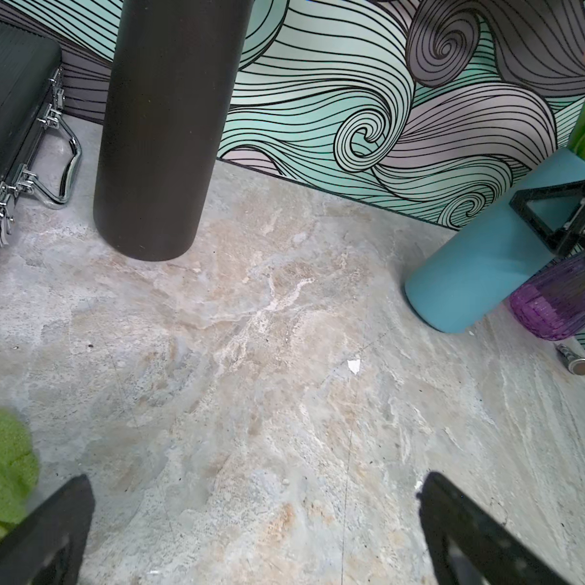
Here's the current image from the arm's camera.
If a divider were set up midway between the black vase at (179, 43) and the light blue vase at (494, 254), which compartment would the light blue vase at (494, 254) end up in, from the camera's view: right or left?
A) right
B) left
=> A) right
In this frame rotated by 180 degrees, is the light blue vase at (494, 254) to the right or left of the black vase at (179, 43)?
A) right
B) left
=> B) left
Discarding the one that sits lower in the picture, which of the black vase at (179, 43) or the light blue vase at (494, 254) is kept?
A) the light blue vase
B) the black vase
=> B) the black vase
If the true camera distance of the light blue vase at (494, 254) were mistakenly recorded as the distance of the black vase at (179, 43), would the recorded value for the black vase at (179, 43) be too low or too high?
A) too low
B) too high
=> B) too high
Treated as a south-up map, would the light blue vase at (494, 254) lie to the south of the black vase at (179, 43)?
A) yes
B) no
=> B) no
